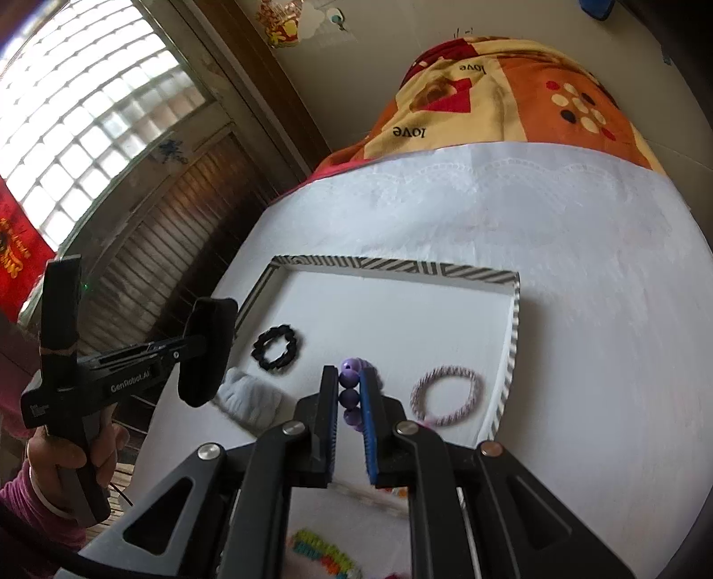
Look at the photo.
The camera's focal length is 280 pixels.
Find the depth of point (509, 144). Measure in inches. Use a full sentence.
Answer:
From the lens, point (509, 144) is about 10.5in away.
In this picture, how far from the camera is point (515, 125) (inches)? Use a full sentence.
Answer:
Judging by eye, point (515, 125) is 10.6in from the camera.
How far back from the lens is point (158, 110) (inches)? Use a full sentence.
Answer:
The camera sees point (158, 110) at a depth of 14.6in.
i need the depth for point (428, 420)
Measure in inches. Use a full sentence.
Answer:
Point (428, 420) has a depth from the camera of 8.3in.
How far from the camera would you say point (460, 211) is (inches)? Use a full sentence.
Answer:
From the lens, point (460, 211) is about 11.8in away.
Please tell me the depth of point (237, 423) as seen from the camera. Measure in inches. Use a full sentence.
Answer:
The camera sees point (237, 423) at a depth of 10.1in.
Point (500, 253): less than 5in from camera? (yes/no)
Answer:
No
